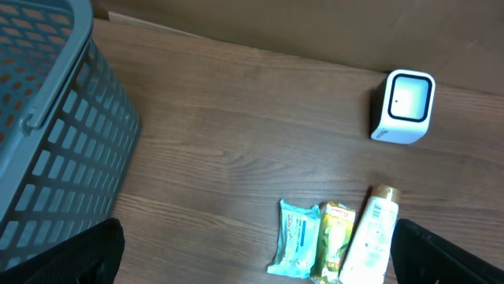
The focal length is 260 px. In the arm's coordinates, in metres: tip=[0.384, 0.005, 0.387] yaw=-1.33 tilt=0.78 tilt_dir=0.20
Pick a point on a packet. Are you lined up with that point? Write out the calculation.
Packet: at (300, 220)
Spot straight below the gripper: (242, 229)
Error right in the picture: about 0.100 m
Error up in the picture: about 0.017 m
Picture right, in the arm's axes = (cos(yaw), sin(yaw)) = (cos(-1.33), sin(-1.33)) = (0.238, -0.971)
Picture up, in the arm's axes = (-sin(yaw), cos(yaw)) = (0.971, 0.238)
Move = error right * picture right + error up * picture up = 0.100 * (0.238, -0.971) + 0.017 * (0.971, 0.238) = (0.040, -0.093) m
Target = tip + move = (0.384, 0.005) + (0.040, -0.093) = (0.424, -0.088) m
Length of the move = sqrt(0.040^2 + (-0.093)^2) = 0.101 m
Lined up (within 0.02 m)? 0.101 >= 0.02, so no
